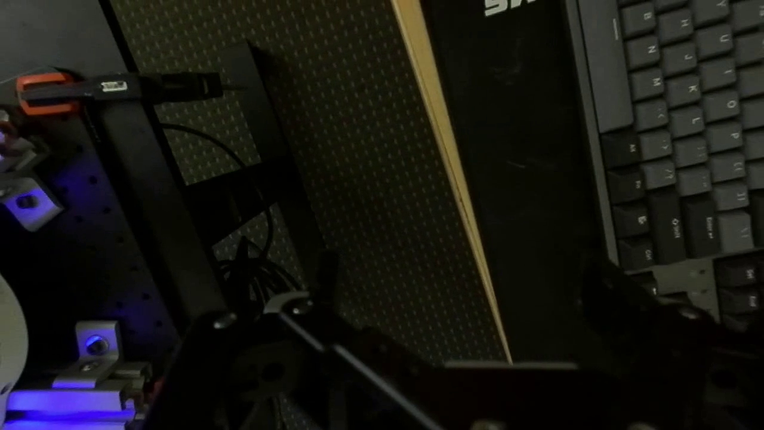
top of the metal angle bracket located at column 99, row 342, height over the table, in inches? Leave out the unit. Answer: 1.7
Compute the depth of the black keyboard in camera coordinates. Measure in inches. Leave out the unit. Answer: 10.4
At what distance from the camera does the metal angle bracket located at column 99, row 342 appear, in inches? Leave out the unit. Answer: 14.2
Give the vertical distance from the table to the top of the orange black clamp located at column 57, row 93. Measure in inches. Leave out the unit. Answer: 1.1
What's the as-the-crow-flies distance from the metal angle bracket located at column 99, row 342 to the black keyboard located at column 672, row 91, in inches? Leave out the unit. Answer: 17.9
